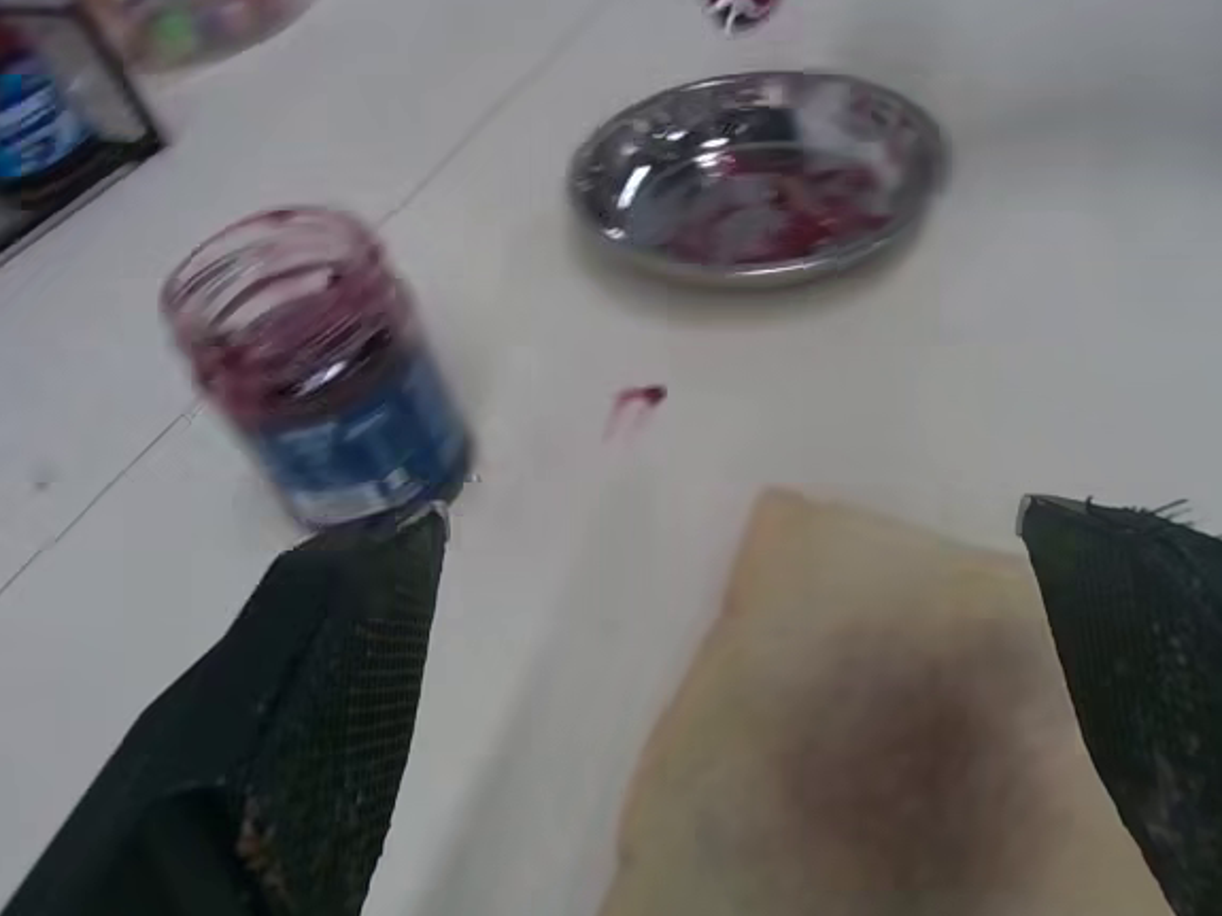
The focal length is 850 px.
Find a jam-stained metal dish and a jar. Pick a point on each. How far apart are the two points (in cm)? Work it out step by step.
Jam-stained metal dish: at (749, 181), depth: about 34.3 cm
Jar: at (292, 319), depth: about 19.5 cm
Offset in the image plane: about 14.5 cm
Depth offset = 34.3 - 19.5 = 14.8 cm
Straight-line distance = sqrt(offset in the image plane^2 + depth offset^2) = sqrt(14.5^2 + 14.8^2) = 20.7 cm
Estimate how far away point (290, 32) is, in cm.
53.2
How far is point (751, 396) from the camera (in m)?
0.268
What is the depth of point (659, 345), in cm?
28.9
